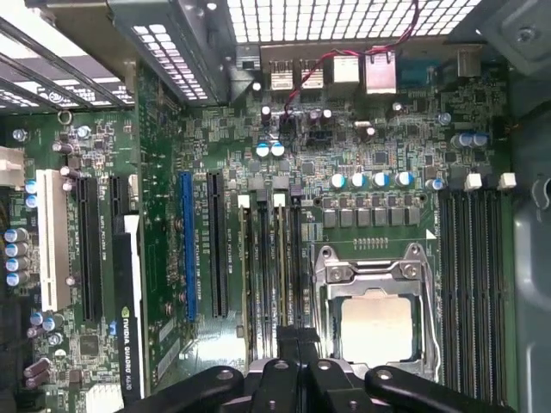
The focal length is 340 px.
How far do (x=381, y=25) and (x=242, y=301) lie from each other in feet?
0.556

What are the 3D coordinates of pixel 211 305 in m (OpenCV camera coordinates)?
(-0.040, 0.059, 0.216)

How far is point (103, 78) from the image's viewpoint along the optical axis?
170mm

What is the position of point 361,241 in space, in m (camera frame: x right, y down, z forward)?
(0.055, 0.019, 0.214)

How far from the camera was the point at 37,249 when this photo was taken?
21.6 cm

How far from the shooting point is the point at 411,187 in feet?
0.704

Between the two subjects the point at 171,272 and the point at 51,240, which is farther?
the point at 51,240

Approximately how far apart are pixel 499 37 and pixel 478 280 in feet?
0.448

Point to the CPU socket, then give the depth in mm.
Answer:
(372, 326), 208 mm

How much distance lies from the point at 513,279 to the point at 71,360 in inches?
11.32

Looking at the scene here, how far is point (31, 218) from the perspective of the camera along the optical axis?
0.214 meters

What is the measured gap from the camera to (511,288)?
0.213 m

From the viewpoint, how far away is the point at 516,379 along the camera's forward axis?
0.212 metres

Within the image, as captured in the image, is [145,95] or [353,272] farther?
[353,272]

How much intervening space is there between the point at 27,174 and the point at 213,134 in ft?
0.398

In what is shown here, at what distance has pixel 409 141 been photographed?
215 mm

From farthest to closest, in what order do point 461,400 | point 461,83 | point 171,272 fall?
point 461,83, point 171,272, point 461,400

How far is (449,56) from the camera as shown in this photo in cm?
19.6
